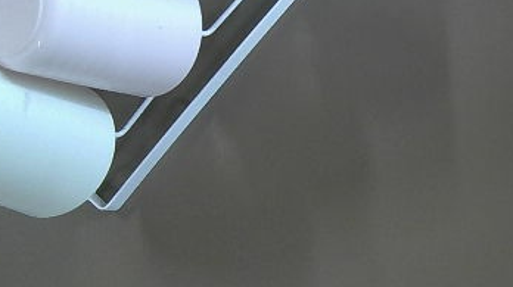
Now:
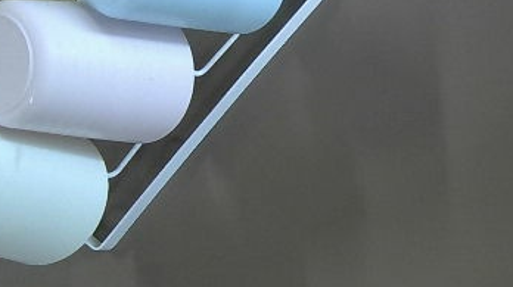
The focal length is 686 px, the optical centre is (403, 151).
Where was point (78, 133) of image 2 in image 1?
[86, 81]
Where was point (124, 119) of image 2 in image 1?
[132, 69]
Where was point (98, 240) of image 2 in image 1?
[103, 201]
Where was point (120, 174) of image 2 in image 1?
[126, 134]
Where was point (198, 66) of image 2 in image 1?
[205, 26]
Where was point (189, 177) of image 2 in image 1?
[195, 137]
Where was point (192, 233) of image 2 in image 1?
[198, 193]
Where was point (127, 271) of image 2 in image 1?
[133, 231]
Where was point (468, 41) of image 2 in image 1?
[475, 1]
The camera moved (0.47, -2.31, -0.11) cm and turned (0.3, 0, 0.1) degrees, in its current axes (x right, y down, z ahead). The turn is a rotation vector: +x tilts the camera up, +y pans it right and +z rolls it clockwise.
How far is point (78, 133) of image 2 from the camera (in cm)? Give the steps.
In image 1: (86, 81)
Lens distortion: small
Without the rotation = (86, 81) rotated by (-0.3, 0, -0.1) degrees = (86, 85)
Shift in y = 85 - 133 = -48 px
Pixels from centre = 85 - 151 = -66 px
Depth = (focal length × move down - pixels from centre × move ahead) / shift = (686 × (-2.31) - (-66) × (-0.11)) / (-48) = (-1584.66 - 7.26) / (-48) = -1591.92 / (-48) = 33.2 cm
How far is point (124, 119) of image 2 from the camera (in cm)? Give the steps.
In image 1: (132, 69)
Lens distortion: small
Without the rotation = (132, 69) rotated by (-0.3, 0, -0.1) degrees = (132, 73)
Shift in y = 73 - 119 = -46 px
Pixels from centre = 73 - 151 = -78 px
Depth = (focal length × move down - pixels from centre × move ahead) / shift = (686 × (-2.31) - (-78) × (-0.11)) / (-46) = (-1584.66 - 8.58) / (-46) = -1593.24 / (-46) = 34.6 cm
